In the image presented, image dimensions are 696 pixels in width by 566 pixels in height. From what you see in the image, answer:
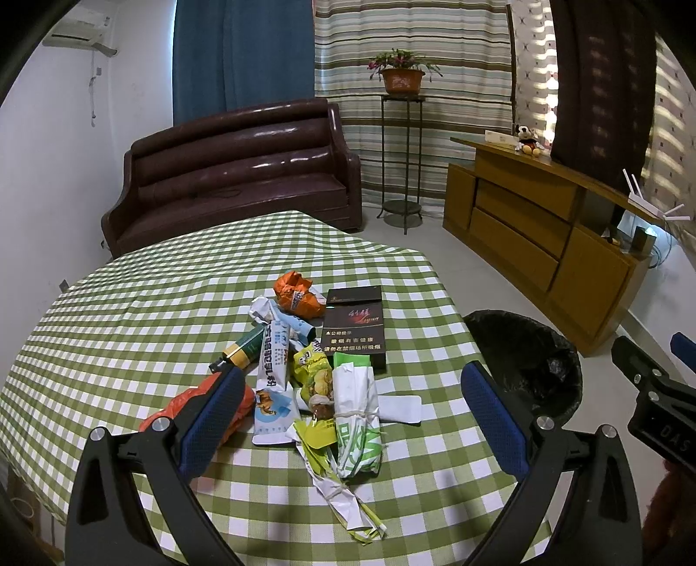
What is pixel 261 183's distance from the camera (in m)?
1.79

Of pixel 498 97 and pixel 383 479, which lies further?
pixel 498 97

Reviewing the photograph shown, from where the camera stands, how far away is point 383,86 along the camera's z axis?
1627mm

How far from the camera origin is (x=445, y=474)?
0.14 m

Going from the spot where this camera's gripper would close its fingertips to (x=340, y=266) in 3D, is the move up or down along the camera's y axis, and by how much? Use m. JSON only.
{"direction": "up", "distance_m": 0.070}

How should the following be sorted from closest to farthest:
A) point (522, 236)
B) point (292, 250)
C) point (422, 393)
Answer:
1. point (422, 393)
2. point (292, 250)
3. point (522, 236)

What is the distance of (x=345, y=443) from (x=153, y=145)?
2459 mm

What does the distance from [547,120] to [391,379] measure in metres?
1.89

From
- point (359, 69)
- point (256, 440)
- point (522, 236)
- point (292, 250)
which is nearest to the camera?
point (256, 440)

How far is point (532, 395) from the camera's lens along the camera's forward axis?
0.36 meters

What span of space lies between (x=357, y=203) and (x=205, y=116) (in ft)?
4.93

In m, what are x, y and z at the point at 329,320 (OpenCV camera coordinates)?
(-0.021, 0.025, 0.245)

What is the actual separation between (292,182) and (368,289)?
68.62 inches

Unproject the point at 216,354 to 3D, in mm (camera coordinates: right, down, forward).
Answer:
(-137, 62, 241)

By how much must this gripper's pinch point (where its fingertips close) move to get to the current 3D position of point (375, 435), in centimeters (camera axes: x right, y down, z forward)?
(1.6, 5.8, 2.6)

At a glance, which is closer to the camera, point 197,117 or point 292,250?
point 292,250

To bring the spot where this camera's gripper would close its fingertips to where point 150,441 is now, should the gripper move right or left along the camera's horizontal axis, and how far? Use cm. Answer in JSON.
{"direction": "left", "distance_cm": 5.7}

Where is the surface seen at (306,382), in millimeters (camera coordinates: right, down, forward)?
(-36, 71, 201)

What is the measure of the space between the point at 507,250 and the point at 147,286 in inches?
59.42

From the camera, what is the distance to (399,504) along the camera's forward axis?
0.13 m

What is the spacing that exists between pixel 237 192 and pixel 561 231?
194.6 cm

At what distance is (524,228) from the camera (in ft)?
3.60

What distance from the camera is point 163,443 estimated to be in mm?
52

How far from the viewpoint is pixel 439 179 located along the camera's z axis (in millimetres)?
1843

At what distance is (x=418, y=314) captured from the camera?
0.911ft

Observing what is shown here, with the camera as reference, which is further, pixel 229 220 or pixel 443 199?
pixel 443 199

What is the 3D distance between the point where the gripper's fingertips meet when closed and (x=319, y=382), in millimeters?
60
